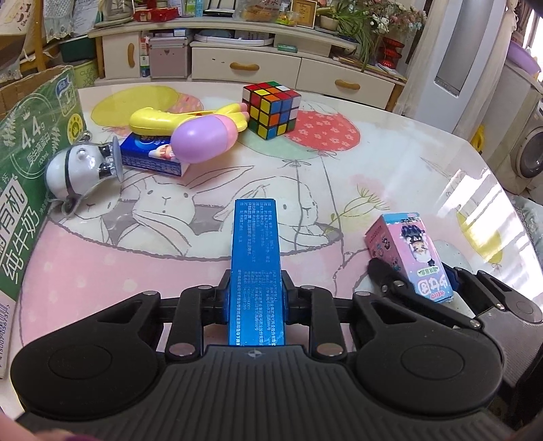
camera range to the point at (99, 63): 998 mm.
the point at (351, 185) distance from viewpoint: 254 mm.
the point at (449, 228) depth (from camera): 234 mm.
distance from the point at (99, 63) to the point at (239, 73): 794 mm.
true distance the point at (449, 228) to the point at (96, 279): 348 mm.
